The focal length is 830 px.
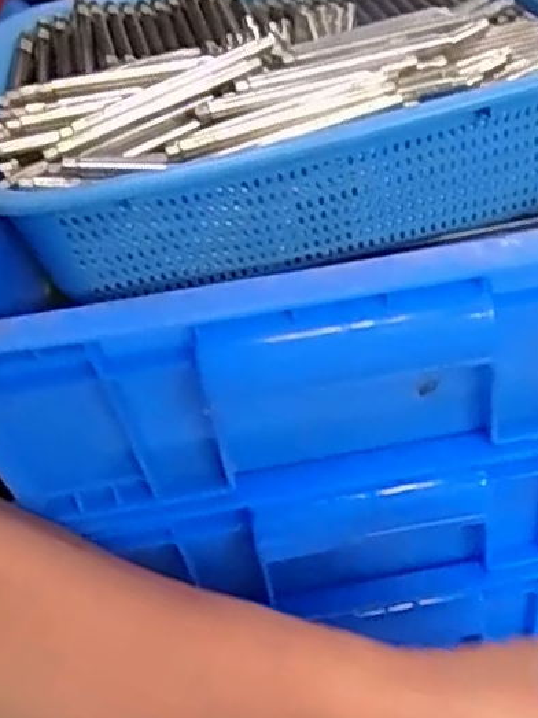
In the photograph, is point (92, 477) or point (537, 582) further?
point (537, 582)

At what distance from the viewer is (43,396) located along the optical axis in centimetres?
31.7

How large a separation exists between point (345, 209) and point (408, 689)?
7.60 inches

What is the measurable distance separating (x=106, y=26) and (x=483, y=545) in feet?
1.062

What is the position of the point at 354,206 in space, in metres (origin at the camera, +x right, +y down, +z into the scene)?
(0.037, -0.064, 0.354)

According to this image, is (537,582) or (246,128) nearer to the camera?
(246,128)

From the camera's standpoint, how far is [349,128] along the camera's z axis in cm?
32.7

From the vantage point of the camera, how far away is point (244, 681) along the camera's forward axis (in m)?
0.286

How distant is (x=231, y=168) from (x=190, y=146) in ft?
0.063

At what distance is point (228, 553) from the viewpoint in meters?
0.384

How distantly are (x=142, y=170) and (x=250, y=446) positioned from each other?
0.385 feet

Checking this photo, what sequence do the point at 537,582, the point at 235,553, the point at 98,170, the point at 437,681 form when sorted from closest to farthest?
the point at 437,681 < the point at 98,170 < the point at 235,553 < the point at 537,582

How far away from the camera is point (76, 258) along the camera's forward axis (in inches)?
14.22

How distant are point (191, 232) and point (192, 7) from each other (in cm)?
15.9

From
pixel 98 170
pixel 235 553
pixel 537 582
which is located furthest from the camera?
pixel 537 582

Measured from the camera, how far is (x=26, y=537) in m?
0.323

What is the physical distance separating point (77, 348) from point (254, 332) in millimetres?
60

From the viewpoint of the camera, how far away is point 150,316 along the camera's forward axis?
0.292m

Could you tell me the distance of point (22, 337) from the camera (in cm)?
29.5

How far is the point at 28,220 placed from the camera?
0.348 meters

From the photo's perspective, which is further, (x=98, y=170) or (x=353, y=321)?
(x=98, y=170)

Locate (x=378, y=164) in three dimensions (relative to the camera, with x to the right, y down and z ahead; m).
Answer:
(0.045, -0.079, 0.341)

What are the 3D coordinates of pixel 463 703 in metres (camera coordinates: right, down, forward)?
(0.064, 0.115, 0.266)
